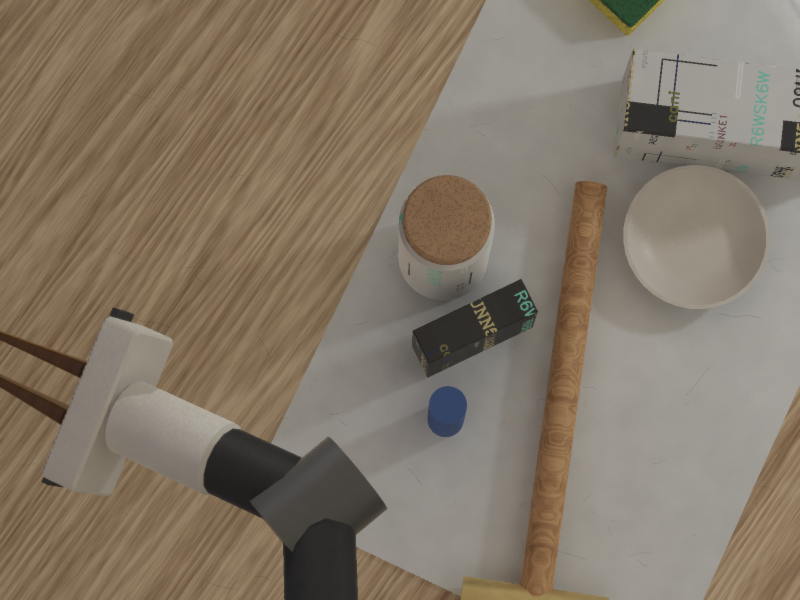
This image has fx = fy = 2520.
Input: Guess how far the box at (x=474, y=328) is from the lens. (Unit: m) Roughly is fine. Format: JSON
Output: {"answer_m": 1.9}
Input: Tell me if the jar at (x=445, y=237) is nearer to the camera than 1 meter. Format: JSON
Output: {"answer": false}
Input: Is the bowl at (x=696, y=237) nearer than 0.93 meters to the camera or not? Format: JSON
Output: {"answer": false}
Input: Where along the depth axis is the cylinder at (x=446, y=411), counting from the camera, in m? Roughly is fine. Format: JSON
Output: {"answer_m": 1.9}
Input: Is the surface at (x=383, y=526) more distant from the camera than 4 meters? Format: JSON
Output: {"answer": false}
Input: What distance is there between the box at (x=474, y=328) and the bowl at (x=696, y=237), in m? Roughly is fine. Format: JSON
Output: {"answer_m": 0.2}
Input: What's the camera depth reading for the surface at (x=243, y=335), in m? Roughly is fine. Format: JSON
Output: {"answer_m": 1.9}
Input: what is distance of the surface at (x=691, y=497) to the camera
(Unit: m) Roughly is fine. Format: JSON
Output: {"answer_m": 1.9}
